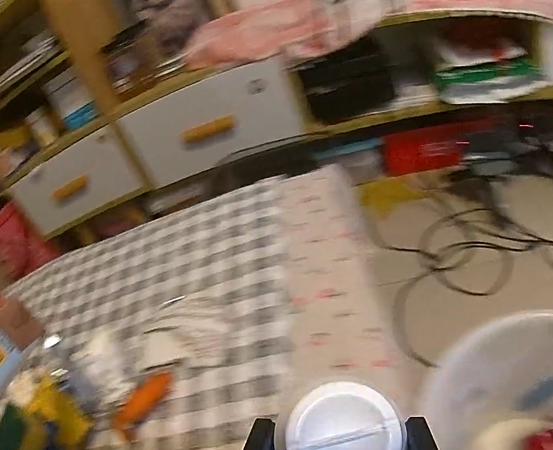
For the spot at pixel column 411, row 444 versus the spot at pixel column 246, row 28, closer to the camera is the spot at pixel column 411, row 444.
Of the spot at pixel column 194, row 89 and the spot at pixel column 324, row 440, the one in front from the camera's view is the spot at pixel column 324, row 440.
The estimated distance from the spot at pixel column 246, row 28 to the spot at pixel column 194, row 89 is 17.0 cm.
